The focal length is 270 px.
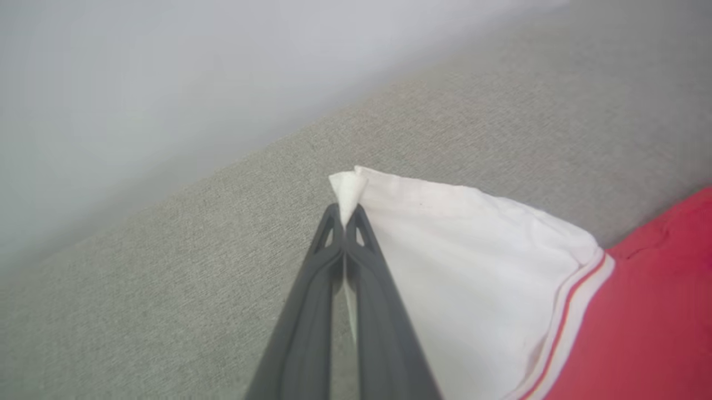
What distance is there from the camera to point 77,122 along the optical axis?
0.260 m

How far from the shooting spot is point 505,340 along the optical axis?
16.0cm

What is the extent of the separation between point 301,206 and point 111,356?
0.159 m

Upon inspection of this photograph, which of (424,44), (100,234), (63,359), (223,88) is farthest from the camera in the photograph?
(424,44)

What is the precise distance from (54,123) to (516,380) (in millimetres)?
437

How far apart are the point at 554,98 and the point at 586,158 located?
7.1 centimetres

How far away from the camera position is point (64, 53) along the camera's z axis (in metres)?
0.217

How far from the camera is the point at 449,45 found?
17.86 inches

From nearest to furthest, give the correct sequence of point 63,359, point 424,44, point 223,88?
point 63,359, point 223,88, point 424,44

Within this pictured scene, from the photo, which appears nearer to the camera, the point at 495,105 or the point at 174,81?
the point at 495,105

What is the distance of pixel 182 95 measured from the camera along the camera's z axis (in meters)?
0.297

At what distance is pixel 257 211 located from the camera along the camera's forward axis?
21.7 centimetres

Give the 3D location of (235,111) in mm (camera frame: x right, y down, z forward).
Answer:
(-154, -102, 345)

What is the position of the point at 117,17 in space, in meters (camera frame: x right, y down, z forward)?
(-0.204, -0.150, 0.220)

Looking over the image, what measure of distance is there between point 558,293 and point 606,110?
0.180 meters

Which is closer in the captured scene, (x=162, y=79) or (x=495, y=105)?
(x=495, y=105)

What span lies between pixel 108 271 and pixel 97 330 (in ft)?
0.150

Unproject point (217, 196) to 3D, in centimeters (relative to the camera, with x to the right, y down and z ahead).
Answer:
(-11.9, 0.5, 23.4)

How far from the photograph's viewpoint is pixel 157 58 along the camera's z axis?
0.259 metres

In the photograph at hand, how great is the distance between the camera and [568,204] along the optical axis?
0.191 metres

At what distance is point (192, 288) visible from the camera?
18.8 cm

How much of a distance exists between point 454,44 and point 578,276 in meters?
0.422

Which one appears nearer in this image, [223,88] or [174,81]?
[174,81]
